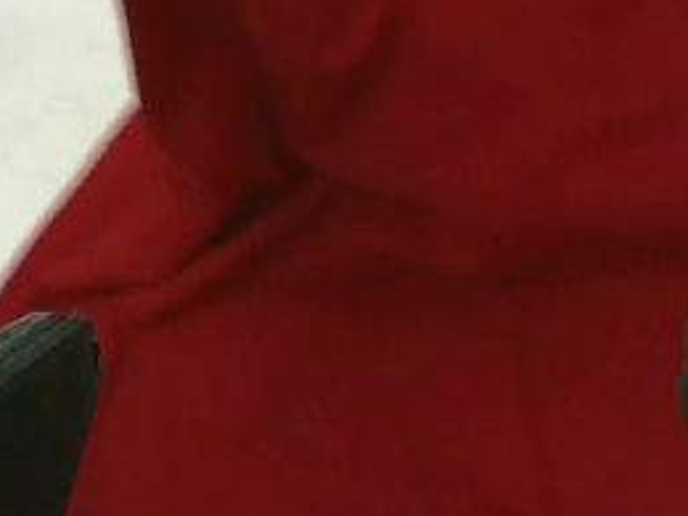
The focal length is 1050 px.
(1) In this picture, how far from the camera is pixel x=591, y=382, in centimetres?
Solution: 34.4cm
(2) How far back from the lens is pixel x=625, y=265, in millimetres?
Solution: 344mm
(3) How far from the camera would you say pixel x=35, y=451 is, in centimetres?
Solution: 12.1cm
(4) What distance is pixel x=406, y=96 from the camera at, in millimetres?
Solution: 372mm
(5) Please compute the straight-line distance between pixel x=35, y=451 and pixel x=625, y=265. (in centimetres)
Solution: 25.8cm
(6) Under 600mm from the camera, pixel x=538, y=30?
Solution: yes
